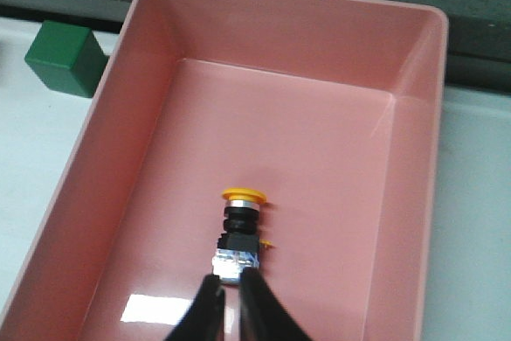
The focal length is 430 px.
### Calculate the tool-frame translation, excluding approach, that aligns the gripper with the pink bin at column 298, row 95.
Approximately 6.4 cm to the right and 1.0 cm up.

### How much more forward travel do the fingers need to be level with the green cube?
Something like 30.1 cm.

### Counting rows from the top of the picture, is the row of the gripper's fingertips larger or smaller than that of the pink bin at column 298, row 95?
The row number is larger for the gripper's fingertips.

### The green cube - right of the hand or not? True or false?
False.

